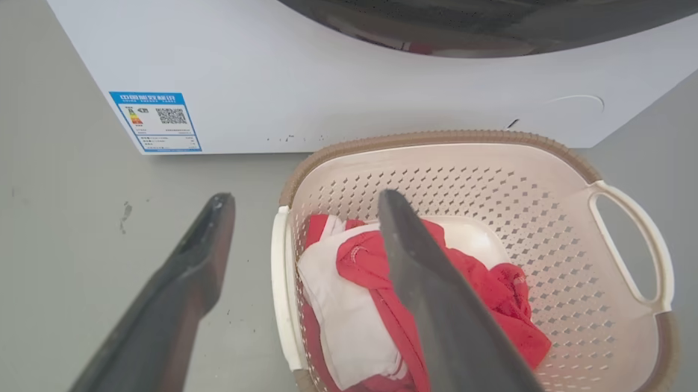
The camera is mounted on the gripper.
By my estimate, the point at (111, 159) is 46 centimetres from the camera.
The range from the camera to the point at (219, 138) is 42 centimetres.
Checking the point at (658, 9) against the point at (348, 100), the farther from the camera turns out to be the point at (348, 100).
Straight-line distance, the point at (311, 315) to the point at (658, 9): 36 centimetres.
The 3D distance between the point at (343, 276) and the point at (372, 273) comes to 3 centimetres.
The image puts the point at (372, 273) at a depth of 33 centimetres.
